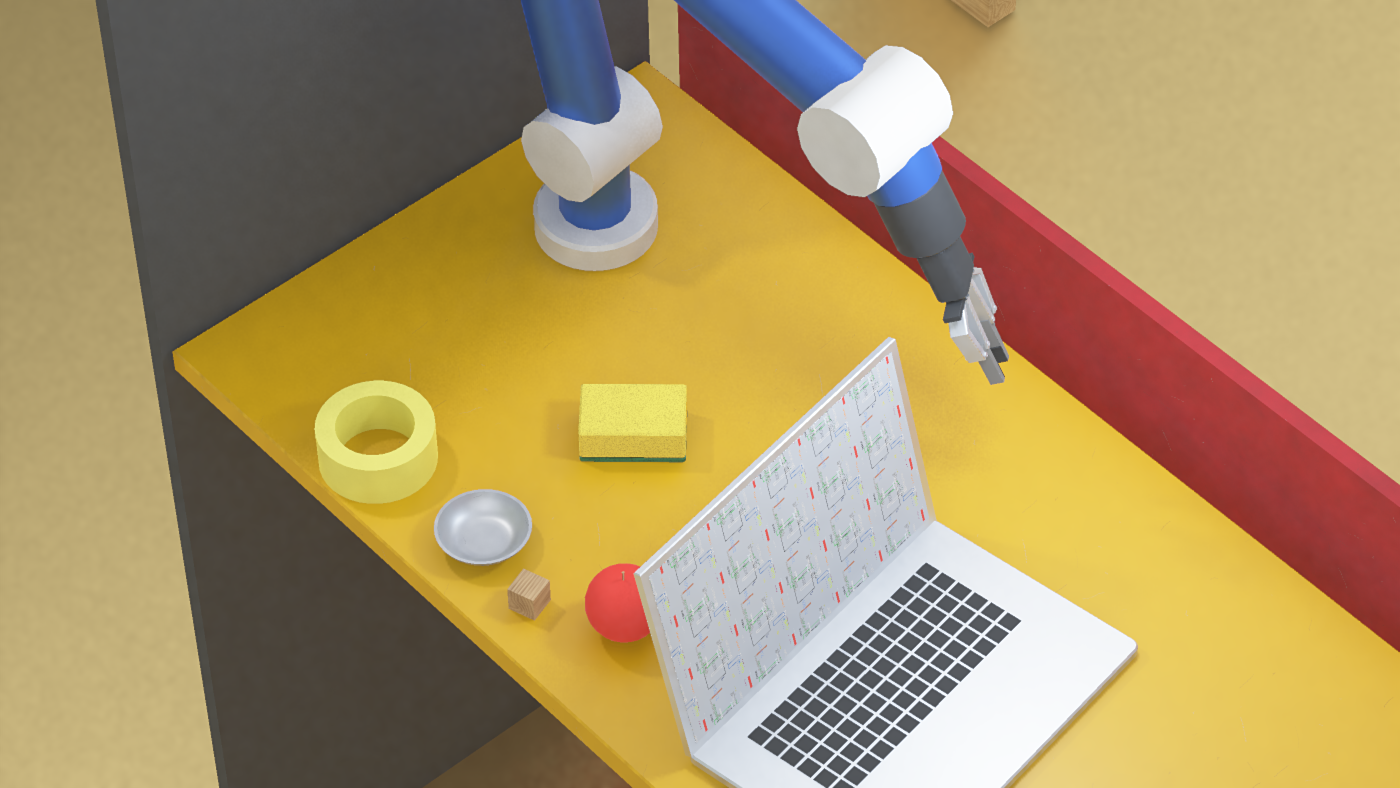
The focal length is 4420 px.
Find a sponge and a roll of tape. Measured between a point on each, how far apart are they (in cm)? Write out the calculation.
Sponge: pixel (633, 423), depth ≈ 420.1 cm
Roll of tape: pixel (382, 469), depth ≈ 415.8 cm
Difference in the image plane ≈ 23.9 cm
Depth difference = 420.1 - 415.8 = 4.3 cm
Straight-line distance = sqrt(difference in the image plane^2 + depth difference^2) = sqrt(23.9^2 + 4.3^2) = 24.3 cm
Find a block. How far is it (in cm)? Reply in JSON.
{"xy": [529, 594], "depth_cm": 407.8}
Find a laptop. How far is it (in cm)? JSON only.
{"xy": [861, 619], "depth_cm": 407.4}
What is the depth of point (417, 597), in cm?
489.2
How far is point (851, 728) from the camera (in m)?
3.988
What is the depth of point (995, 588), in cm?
409.7
